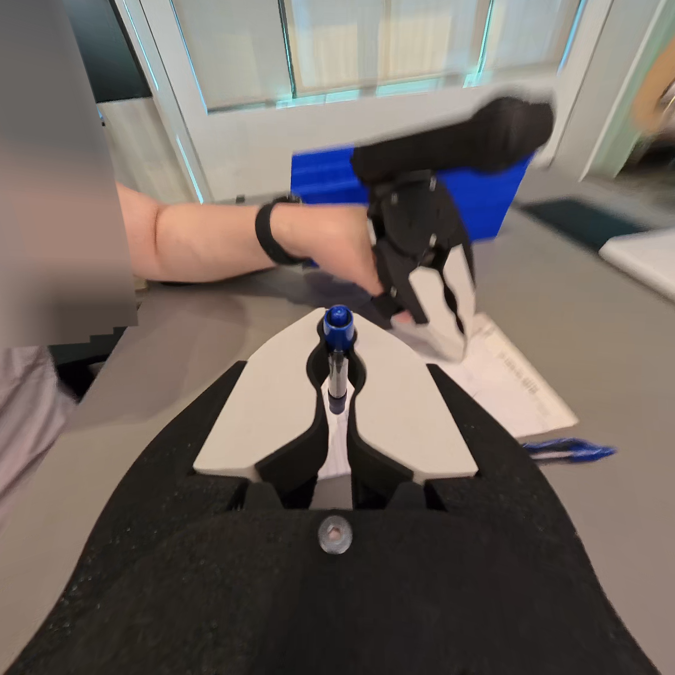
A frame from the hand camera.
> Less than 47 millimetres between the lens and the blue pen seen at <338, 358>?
no
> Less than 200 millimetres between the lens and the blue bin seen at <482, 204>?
no
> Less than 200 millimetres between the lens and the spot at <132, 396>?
no
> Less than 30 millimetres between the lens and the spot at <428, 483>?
no
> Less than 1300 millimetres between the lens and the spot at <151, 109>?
no
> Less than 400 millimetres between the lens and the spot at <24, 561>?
yes
